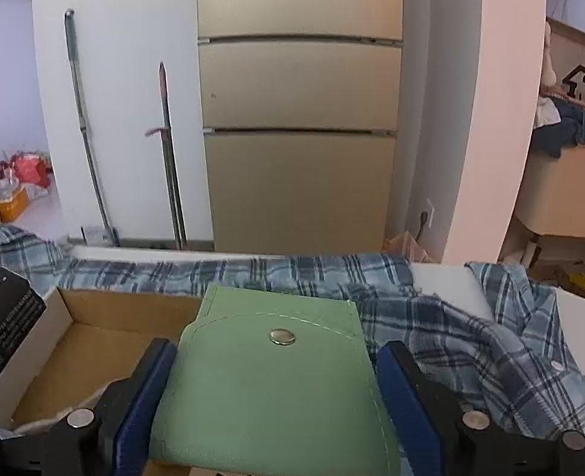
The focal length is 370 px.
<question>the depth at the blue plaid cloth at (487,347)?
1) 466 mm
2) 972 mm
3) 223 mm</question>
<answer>3</answer>
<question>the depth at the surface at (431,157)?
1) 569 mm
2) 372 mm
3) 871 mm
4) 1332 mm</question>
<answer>4</answer>
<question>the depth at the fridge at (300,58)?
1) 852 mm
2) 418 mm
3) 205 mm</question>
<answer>1</answer>
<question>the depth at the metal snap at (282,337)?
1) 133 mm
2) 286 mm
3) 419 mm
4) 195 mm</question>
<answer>1</answer>
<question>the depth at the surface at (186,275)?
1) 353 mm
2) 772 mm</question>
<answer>1</answer>
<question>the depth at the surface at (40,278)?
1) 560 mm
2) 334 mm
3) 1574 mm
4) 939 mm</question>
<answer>2</answer>
